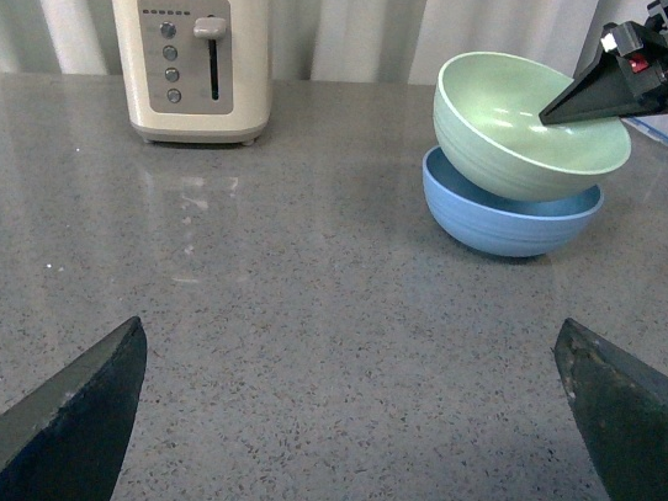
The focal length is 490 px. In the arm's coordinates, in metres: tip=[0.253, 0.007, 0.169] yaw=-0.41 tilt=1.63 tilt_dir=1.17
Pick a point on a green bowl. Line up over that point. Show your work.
Green bowl: pixel (491, 95)
Spot straight below the gripper: below the image
Offset right in the image ≈ 0.149 m
Offset up in the image ≈ 0.332 m
Image right, in the arm's axes = (cos(yaw), sin(yaw)) = (cos(-0.41), sin(-0.41)) = (0.917, -0.399)
Image up, in the arm's axes = (-sin(yaw), cos(yaw)) = (0.399, 0.917)
Move = offset right · image right + offset up · image up = 0.149 · (0.917, -0.399) + 0.332 · (0.399, 0.917) = (0.269, 0.245) m
New position = tip + move = (0.253, 0.007) + (0.269, 0.245) = (0.522, 0.252) m
Length of the move = √(0.269² + 0.245²) = 0.364 m
Lined up to begin with (within 0.02 m)? 0.364 ≥ 0.02, so no
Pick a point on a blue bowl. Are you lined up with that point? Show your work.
Blue bowl: pixel (499, 225)
Spot straight below the gripper: below the image
Offset right in the image ≈ 0.127 m
Offset up in the image ≈ 0.215 m
Image right, in the arm's axes = (cos(yaw), sin(yaw)) = (cos(-0.41), sin(-0.41)) = (0.917, -0.399)
Image up, in the arm's axes = (-sin(yaw), cos(yaw)) = (0.399, 0.917)
Move = offset right · image right + offset up · image up = 0.127 · (0.917, -0.399) + 0.215 · (0.399, 0.917) = (0.202, 0.146) m
New position = tip + move = (0.253, 0.007) + (0.202, 0.146) = (0.455, 0.153) m
Length of the move = √(0.202² + 0.146²) = 0.249 m
Lined up (within 0.02 m)? 0.249 ≥ 0.02, so no
